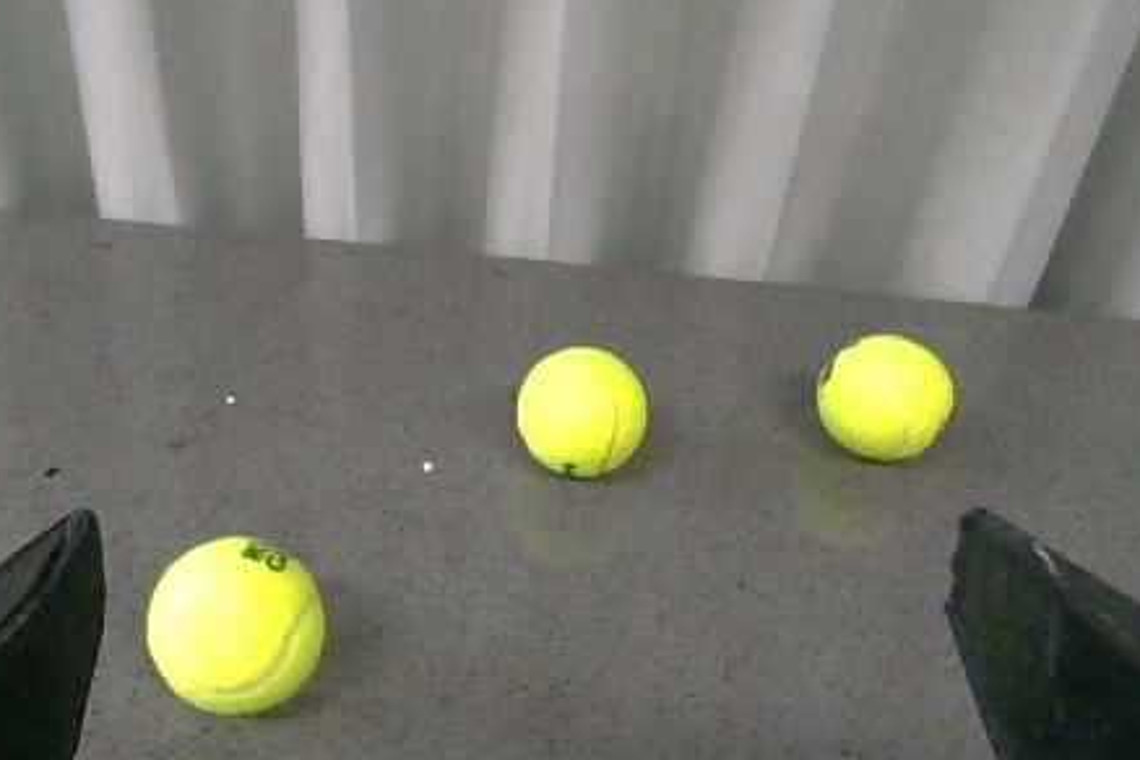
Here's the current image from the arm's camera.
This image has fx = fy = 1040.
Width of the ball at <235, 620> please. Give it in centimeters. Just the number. 6.5
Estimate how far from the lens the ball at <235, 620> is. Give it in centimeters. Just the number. 37.5
